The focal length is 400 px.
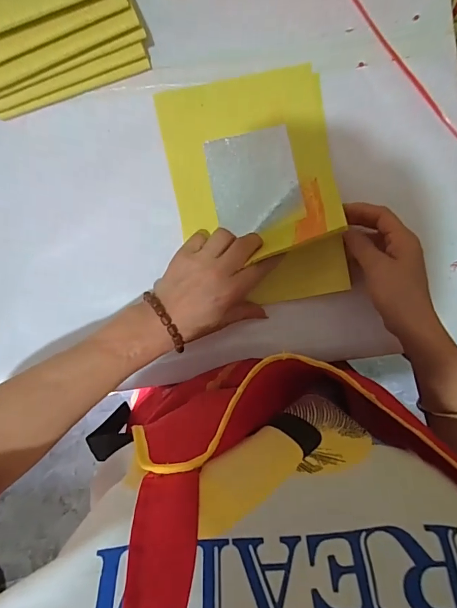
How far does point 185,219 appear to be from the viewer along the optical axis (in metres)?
0.409

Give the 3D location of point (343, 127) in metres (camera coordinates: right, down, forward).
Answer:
(0.121, -0.186, 0.425)

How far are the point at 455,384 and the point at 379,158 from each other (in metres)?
0.240

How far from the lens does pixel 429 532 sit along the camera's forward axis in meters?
0.151

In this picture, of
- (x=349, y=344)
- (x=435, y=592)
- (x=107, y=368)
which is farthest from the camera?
(x=349, y=344)

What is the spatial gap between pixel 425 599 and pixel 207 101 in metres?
0.420

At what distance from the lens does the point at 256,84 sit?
16.08 inches

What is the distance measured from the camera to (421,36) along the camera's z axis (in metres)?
0.420

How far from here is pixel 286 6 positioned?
1.376ft

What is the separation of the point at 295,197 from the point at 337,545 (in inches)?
12.93

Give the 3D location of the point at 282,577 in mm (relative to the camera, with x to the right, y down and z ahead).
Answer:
(20, 100, 147)

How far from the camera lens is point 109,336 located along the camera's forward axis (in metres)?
0.335

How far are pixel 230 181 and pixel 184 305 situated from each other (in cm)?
14.9

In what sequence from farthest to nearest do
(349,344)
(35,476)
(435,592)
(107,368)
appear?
(35,476) > (349,344) > (107,368) > (435,592)

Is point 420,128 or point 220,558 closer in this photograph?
point 220,558

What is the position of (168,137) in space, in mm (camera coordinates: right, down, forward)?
(-61, -169, 408)

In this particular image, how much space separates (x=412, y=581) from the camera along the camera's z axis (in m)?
0.142

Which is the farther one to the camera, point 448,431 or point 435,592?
point 448,431

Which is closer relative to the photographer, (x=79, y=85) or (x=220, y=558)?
(x=220, y=558)

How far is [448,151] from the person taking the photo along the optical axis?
0.413 metres

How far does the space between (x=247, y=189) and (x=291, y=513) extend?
12.78 inches

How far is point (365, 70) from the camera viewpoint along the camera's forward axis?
421 mm

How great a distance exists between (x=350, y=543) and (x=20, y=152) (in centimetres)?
45.0
